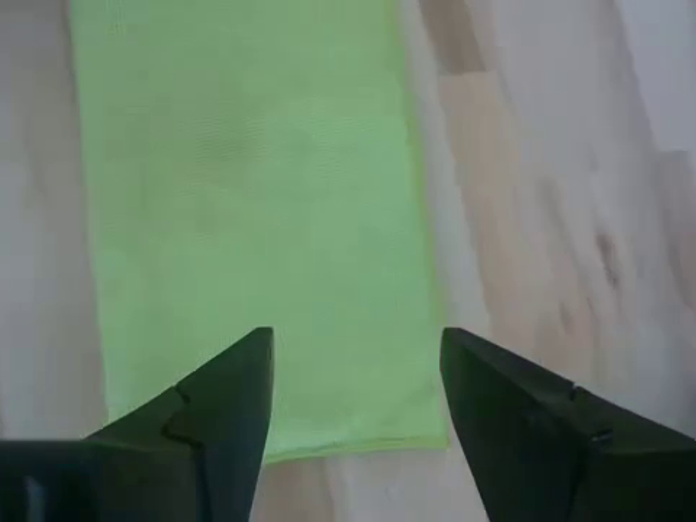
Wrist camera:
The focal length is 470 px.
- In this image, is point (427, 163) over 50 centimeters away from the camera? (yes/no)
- no
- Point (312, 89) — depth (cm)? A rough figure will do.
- 23 centimeters
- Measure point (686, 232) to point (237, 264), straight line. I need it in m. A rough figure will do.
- 0.26 meters
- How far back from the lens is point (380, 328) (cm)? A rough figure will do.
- 22 centimeters
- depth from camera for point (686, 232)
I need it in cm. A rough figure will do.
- 29 centimeters
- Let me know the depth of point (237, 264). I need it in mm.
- 206 millimeters
